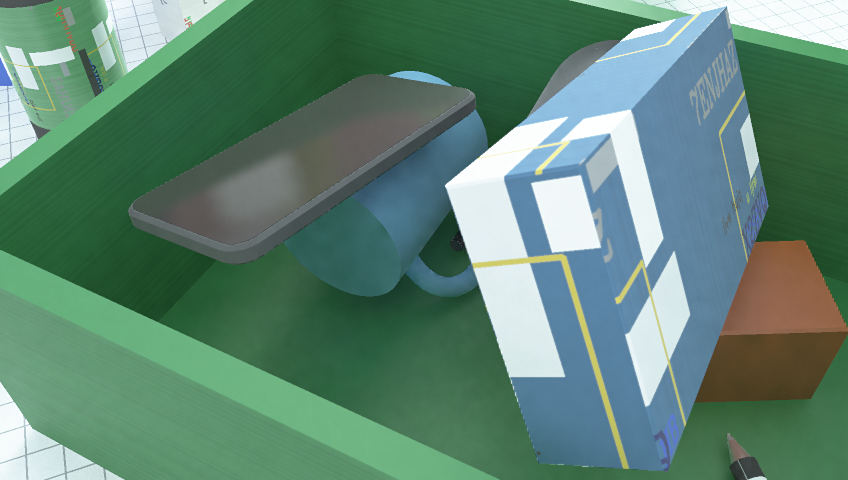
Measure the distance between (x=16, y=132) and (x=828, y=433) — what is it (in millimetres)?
485

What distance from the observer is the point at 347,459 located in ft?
0.713

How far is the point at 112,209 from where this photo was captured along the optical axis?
0.345 meters

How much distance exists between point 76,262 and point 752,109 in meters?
0.303

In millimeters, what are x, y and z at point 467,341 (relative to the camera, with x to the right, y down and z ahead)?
(21, 48, 386)

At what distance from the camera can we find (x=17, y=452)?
35.3 centimetres

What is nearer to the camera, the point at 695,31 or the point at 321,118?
the point at 695,31

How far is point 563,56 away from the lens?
15.72 inches

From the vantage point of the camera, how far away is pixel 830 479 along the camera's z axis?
0.333m

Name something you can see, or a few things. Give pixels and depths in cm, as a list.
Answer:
- box [618, 241]: 20.0 cm

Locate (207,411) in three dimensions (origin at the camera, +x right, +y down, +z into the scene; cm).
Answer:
(-6.5, 5.2, 24.4)

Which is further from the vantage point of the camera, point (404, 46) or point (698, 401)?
point (404, 46)

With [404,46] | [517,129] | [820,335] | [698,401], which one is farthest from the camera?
[404,46]

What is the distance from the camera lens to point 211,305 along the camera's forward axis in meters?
0.405

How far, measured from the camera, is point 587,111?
0.232 metres

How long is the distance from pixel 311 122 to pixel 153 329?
135mm

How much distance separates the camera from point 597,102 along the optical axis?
23.9cm

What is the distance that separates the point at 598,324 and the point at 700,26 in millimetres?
151
